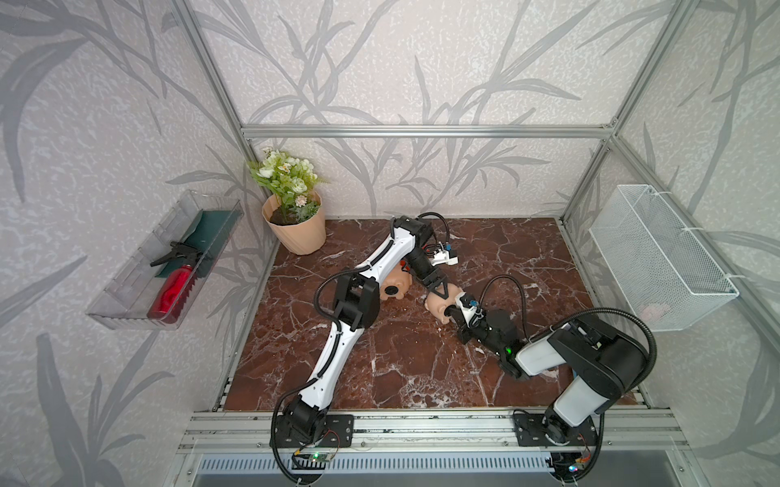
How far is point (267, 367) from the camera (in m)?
0.86
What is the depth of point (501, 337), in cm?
71.3
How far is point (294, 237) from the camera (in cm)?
100.2
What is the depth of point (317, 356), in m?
0.88
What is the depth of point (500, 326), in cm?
70.1
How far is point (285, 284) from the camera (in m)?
1.04
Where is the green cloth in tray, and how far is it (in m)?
(205, 242), 0.725 m
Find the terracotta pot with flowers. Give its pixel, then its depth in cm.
(295, 215), 100.1 cm
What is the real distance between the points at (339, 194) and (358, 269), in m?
0.60
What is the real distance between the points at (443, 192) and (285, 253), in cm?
64.6
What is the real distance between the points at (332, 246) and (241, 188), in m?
0.36
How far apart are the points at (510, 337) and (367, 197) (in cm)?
76.3
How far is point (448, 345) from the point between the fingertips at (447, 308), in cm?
11.0
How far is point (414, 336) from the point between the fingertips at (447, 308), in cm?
13.5
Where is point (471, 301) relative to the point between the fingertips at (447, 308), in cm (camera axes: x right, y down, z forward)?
4.4, -4.6, -12.6
